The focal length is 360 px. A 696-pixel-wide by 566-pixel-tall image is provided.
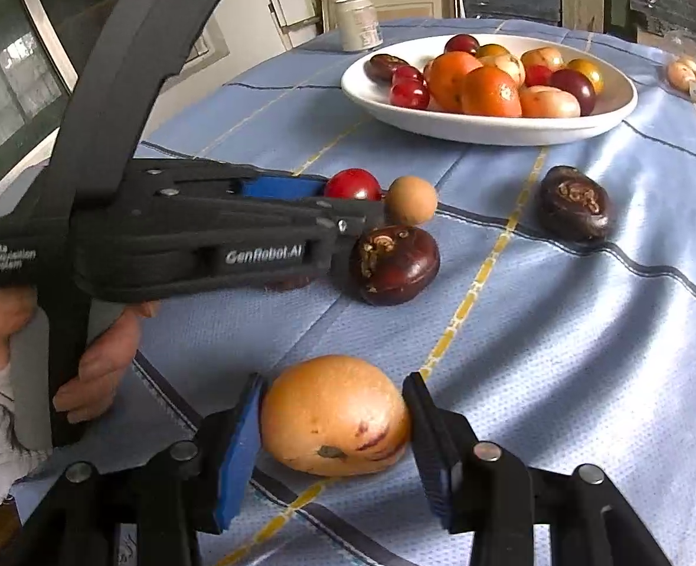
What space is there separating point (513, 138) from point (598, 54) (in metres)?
0.37

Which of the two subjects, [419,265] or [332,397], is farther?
[419,265]

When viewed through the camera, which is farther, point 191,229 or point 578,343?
point 578,343

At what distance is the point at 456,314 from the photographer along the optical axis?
0.15m

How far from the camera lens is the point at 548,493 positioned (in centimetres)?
6.4

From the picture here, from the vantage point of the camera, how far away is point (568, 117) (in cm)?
18.0

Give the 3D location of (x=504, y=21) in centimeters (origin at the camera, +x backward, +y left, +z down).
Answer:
(-48.2, -28.5, -47.0)

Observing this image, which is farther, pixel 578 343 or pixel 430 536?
pixel 578 343

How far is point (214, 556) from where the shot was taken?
0.10 meters

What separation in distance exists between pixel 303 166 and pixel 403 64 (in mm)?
152

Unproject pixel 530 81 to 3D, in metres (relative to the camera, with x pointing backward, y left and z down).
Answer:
(-0.234, -0.149, -0.163)

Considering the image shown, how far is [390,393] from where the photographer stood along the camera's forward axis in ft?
0.34

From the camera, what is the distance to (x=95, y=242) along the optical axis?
7.7cm

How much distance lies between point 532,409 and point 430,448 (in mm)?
56

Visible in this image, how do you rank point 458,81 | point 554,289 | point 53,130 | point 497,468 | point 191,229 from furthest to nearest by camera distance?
1. point 53,130
2. point 458,81
3. point 554,289
4. point 191,229
5. point 497,468

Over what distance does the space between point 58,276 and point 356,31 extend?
0.53 m

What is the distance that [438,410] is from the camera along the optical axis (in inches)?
3.73

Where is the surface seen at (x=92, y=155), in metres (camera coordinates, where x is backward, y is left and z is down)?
(-0.076, 0.069, -0.036)

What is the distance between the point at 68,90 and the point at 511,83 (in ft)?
4.64

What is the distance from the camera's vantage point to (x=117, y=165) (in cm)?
8.3

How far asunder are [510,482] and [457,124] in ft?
0.62

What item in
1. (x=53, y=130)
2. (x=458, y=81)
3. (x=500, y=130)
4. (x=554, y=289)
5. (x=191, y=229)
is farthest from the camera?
(x=53, y=130)

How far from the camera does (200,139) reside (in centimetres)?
37.5
